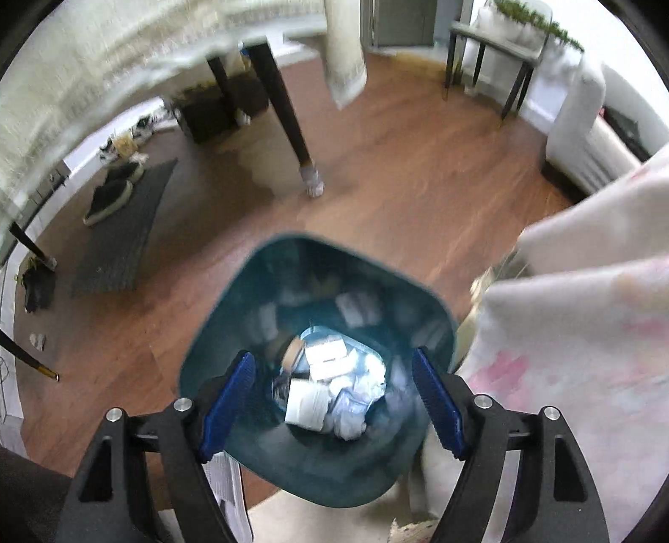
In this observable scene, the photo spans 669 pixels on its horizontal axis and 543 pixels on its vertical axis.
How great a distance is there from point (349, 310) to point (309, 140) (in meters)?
0.66

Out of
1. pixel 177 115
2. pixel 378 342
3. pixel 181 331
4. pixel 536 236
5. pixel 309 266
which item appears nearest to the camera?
pixel 536 236

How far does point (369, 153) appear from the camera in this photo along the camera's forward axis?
760mm

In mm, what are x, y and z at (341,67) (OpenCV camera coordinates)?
(12, -333, 326)

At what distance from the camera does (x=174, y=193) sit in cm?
73.1

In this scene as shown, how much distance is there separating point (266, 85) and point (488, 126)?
1.00m

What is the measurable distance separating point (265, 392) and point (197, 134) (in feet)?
3.12

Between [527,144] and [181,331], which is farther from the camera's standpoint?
[527,144]

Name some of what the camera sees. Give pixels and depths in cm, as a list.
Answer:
- crumpled paper (354, 402): 42.3 cm
- teal bin (333, 259): 28.1 cm

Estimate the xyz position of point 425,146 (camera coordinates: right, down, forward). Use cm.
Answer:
(31.0, -43.3, 78.3)

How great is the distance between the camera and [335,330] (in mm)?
490

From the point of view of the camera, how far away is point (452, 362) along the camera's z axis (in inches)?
7.91

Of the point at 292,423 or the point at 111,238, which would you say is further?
the point at 111,238

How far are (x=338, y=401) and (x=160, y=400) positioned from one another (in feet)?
1.35

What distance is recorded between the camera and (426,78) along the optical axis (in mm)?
1128

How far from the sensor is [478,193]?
679mm

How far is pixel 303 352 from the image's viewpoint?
0.47 meters

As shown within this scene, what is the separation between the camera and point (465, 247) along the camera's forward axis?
0.59 m
